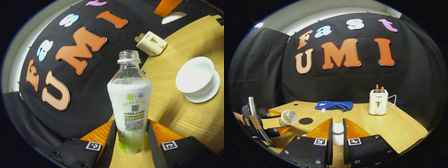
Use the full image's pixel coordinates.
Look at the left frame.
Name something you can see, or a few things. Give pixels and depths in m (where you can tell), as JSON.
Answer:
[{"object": "uncapped water bottle", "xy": [130, 93]}, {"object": "white teacup", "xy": [194, 74]}, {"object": "toaster", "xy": [151, 43], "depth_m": 0.400}]

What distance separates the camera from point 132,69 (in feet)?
0.32

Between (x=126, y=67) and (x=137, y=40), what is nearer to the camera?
(x=126, y=67)

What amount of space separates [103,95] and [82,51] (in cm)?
38.8

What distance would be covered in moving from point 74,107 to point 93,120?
0.611 feet

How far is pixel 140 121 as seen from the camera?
0.317 ft

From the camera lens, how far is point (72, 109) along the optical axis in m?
0.60

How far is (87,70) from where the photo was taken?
1.896 ft

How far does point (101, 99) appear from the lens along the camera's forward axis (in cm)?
61.6

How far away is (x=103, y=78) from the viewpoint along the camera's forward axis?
1.963 feet

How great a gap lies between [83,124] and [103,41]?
0.76 metres

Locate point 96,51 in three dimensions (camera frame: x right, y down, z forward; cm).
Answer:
(-11.8, -26.1, 56.6)

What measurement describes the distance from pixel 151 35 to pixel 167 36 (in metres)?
0.19

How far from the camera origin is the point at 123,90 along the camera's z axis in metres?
0.09

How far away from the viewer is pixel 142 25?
1.483 feet

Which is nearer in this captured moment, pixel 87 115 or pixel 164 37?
pixel 164 37

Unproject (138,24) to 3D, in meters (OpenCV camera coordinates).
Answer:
(0.160, -0.499, 0.466)
